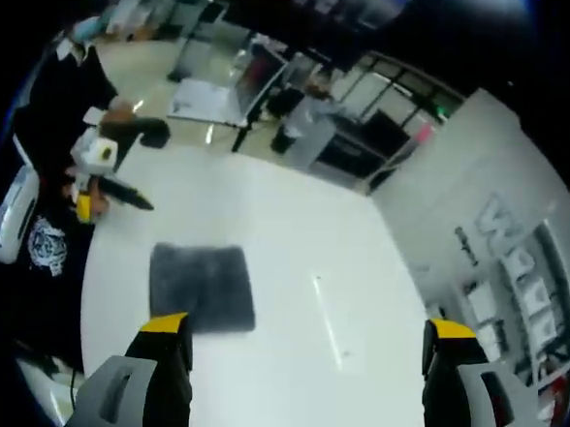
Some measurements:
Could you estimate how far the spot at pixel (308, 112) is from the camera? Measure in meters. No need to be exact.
2.47 m
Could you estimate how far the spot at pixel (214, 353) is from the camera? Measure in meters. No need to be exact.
0.30 m
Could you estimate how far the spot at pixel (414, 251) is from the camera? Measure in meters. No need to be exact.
2.29 m
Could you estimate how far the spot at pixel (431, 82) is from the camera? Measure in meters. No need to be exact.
2.52 m
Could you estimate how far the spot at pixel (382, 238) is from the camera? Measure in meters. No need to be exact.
0.92 m
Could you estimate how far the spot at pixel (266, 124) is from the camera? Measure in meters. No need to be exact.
2.97 m
